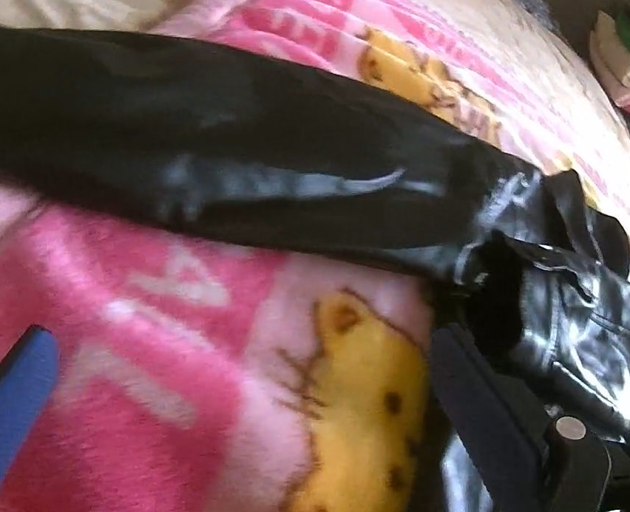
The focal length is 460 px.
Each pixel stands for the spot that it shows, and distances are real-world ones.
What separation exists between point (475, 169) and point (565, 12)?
1.893 metres

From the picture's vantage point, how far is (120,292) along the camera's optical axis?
17.6 centimetres

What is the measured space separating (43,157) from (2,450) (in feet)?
0.480

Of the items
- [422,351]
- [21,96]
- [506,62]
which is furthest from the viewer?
[506,62]

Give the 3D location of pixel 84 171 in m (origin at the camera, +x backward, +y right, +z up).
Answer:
(-0.180, -0.101, 0.036)

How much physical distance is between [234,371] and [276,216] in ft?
0.265

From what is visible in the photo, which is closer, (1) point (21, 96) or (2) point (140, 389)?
(2) point (140, 389)

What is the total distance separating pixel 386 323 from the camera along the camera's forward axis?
0.247 metres

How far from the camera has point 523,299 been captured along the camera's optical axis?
0.882 ft

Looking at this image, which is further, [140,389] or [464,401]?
[140,389]

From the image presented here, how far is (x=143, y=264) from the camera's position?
19.1 centimetres

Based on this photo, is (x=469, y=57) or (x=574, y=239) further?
(x=469, y=57)

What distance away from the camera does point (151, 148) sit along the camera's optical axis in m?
0.202

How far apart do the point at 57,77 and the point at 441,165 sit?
252 millimetres

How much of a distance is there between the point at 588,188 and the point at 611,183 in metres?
0.179

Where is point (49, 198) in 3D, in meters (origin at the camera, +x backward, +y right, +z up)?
(-0.180, -0.120, 0.024)

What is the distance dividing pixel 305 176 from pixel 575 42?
2.079 metres

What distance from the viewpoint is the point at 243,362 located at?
0.630ft

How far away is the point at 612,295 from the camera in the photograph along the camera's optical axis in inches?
14.52

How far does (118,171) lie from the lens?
0.188 metres

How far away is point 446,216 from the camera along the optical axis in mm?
279

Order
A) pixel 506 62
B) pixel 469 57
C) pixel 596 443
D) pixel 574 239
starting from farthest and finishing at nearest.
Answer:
pixel 506 62 → pixel 469 57 → pixel 574 239 → pixel 596 443

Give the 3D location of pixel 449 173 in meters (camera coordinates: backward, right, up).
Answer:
(-0.312, 0.097, 0.056)
